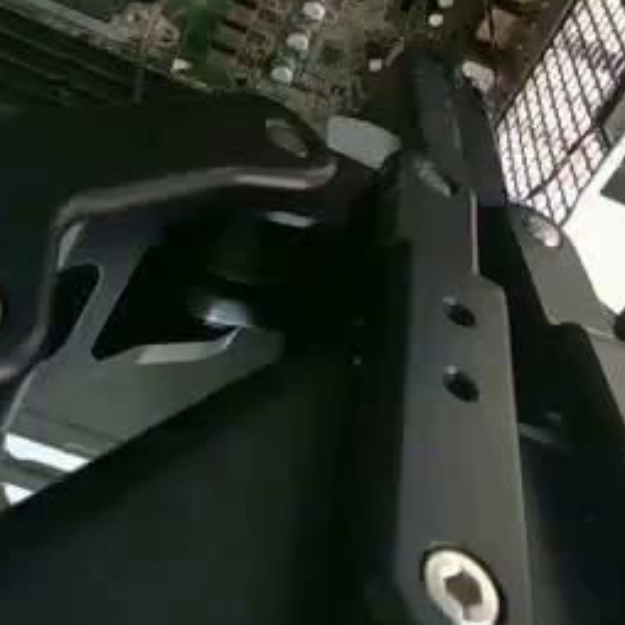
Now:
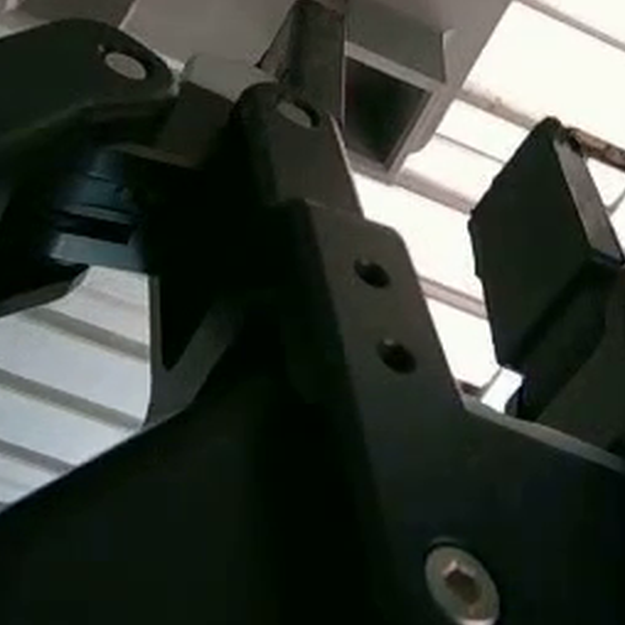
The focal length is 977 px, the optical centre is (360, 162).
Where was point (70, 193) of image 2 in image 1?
on the gripper
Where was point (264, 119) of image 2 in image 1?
on the gripper
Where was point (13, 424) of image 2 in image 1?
hidden
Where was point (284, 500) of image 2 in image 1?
on the gripper
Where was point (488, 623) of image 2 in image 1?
on the gripper
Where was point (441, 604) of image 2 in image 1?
on the gripper
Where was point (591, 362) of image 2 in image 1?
on the gripper
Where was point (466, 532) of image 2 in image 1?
on the gripper
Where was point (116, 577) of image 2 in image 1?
on the gripper
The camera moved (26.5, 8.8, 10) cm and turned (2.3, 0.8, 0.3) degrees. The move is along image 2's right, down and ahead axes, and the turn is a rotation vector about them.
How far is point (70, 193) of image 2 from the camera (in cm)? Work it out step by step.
In image 1: it moves with the camera, so can't triangulate
Estimated depth ≈ 10.4 cm
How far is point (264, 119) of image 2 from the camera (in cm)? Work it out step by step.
In image 1: it moves with the camera, so can't triangulate
Estimated depth ≈ 10.9 cm
